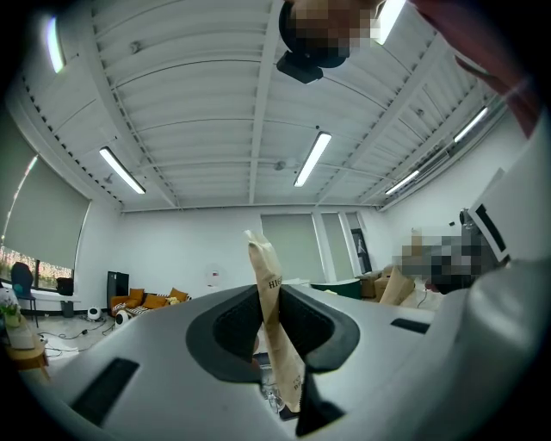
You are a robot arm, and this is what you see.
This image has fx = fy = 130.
<question>the depth at the spot at (278, 101) (meters)? Return JSON.</question>
<answer>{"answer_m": 1.24}</answer>
<question>How far back from the lens is the spot at (386, 253) (meters)? Return JSON.</question>
<answer>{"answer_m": 3.66}</answer>
<question>Who's farther from the camera here, the spot at (255, 196) or the spot at (225, 275)? Return JSON.</question>
<answer>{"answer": "spot at (255, 196)"}</answer>
<question>What's the distance to the spot at (309, 266) from the camera position (meters)? Return JSON.</question>
<answer>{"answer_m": 3.13}</answer>
<question>What depth does the camera see the spot at (156, 197) at (meters)? Return JSON.</question>
<answer>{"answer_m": 2.52}</answer>
<question>Depth estimate for the spot at (177, 201), please. Use meters. Return JSON.</question>
<answer>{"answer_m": 2.70}</answer>
<question>Judging from the image, how far is the spot at (177, 201) from the spot at (278, 101) (meters)? Return JSON.</question>
<answer>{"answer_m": 2.96}</answer>
